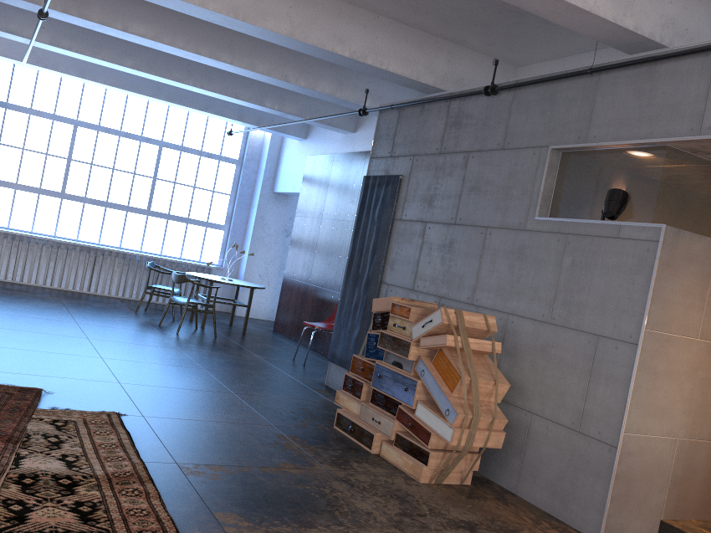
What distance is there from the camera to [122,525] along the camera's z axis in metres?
3.65

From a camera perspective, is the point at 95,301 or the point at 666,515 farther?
the point at 95,301

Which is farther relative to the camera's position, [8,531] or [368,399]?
[368,399]

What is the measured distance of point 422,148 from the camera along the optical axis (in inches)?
304

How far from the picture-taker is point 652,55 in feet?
17.0

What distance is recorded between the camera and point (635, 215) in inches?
206

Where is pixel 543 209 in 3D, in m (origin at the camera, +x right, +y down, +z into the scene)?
(1.52, -0.46, 5.98)

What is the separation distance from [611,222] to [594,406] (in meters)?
1.30

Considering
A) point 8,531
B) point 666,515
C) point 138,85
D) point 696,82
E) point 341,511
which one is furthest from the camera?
point 138,85

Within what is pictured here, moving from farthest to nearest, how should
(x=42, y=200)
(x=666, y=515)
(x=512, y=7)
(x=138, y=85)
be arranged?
(x=42, y=200) → (x=138, y=85) → (x=512, y=7) → (x=666, y=515)

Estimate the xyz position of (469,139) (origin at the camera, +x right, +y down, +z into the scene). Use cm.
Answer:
(108, -120, 700)

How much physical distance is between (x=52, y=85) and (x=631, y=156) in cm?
1083

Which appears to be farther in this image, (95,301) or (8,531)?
(95,301)

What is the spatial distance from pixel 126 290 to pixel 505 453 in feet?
31.0

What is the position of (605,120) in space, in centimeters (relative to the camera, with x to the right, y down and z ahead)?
(185, -109, 549)

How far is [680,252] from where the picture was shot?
4.96 m

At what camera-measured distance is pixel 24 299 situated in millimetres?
10972

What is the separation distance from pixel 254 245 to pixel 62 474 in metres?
10.4

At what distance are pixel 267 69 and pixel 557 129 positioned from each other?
4.14 meters

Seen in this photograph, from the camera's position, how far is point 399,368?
6104mm

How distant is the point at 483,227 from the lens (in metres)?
6.58

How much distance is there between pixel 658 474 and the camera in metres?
5.08

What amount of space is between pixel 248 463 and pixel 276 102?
23.1 feet
